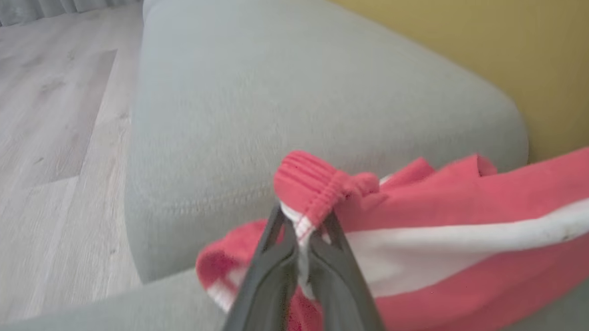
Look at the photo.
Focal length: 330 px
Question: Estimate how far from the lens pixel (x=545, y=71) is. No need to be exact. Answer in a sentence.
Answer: The estimated depth of pixel (x=545, y=71) from the camera is 0.45 m.

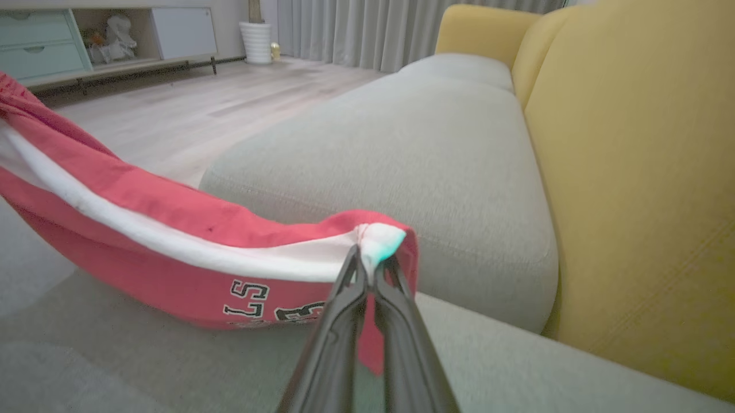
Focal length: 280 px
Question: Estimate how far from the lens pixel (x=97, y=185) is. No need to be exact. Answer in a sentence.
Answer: The estimated depth of pixel (x=97, y=185) from the camera is 0.15 m.

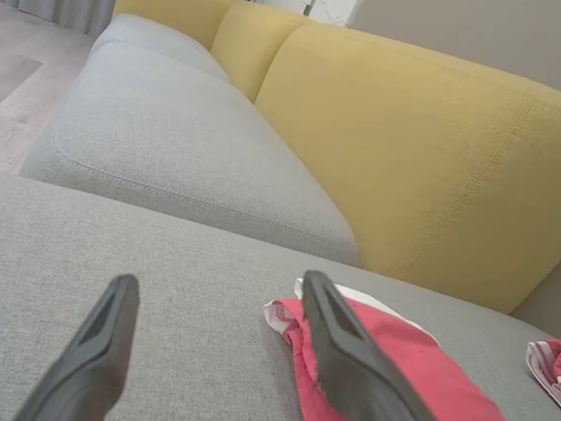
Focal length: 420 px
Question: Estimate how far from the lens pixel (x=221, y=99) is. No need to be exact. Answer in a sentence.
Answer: The estimated depth of pixel (x=221, y=99) from the camera is 1.14 m.

